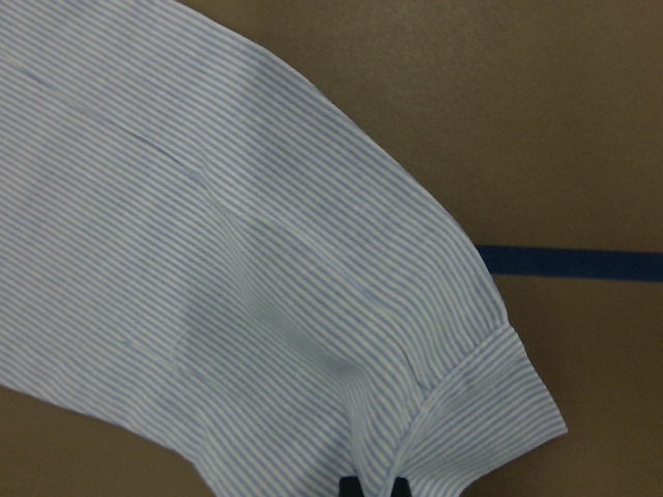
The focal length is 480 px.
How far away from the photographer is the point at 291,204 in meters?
0.164

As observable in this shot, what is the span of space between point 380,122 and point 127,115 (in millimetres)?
93

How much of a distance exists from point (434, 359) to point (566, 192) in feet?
0.241

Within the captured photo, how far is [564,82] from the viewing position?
164mm

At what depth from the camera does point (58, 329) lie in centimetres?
17.7

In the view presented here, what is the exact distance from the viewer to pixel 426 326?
153 millimetres

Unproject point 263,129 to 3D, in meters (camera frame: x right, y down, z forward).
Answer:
(-0.024, -0.041, 0.168)

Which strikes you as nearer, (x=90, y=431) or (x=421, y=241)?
(x=421, y=241)

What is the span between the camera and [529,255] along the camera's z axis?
0.541ft

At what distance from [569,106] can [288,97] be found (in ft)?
0.317

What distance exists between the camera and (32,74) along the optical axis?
0.593 feet

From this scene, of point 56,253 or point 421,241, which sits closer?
point 421,241

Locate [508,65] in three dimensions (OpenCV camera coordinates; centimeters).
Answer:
(6.1, -6.3, 16.6)

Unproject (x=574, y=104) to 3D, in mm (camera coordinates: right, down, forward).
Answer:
(83, -49, 164)

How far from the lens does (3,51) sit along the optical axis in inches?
7.22

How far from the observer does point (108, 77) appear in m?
0.178

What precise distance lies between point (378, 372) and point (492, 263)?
5.5 cm

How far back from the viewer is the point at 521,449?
0.513 feet

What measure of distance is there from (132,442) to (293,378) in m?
0.068

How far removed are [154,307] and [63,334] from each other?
3.6 centimetres
